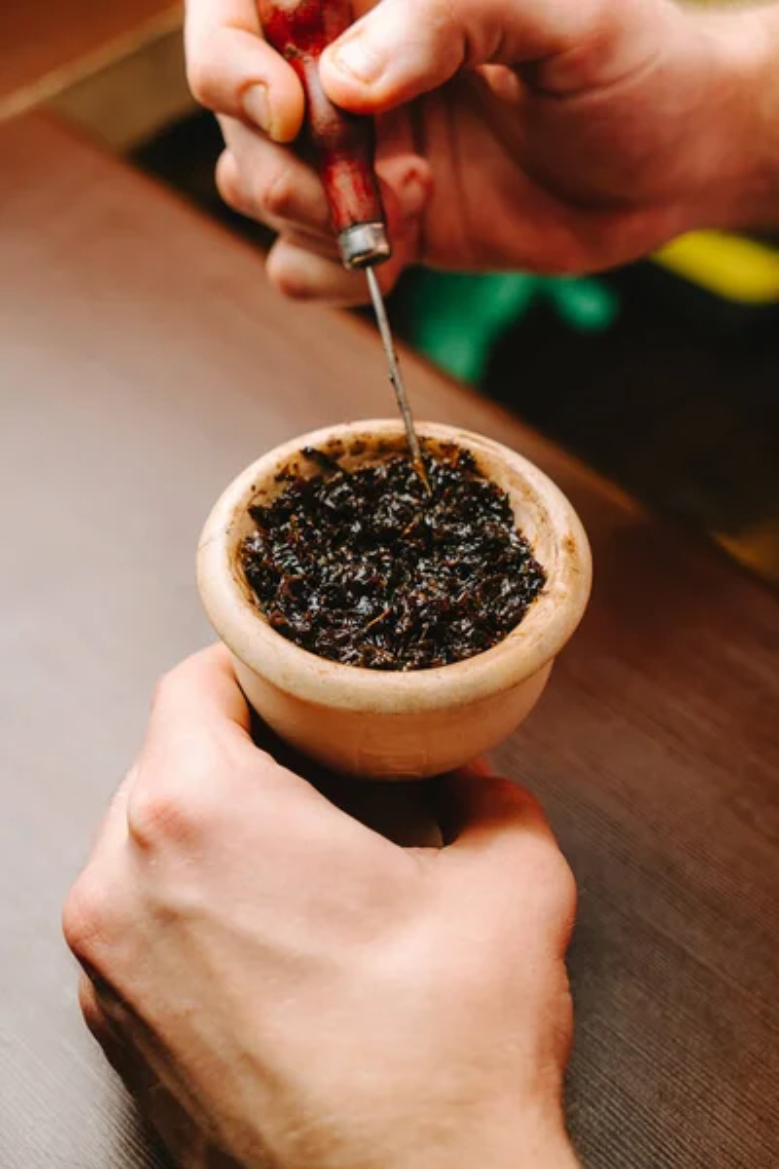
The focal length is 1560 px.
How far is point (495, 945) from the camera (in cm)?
29.7
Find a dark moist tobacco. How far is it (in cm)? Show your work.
Location: (390, 564)
Opposite edges: (242, 556), (542, 571)
Size in the image = √((542 - 242)² + (571 - 556)²) = 300 px
Physical size ≈ 6.2 cm
Distance from the camera = focal length · physical size / size in the image = 1560 · 6.2 / 300 = 32.2 cm
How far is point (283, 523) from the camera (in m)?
0.329
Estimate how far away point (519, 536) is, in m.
0.328
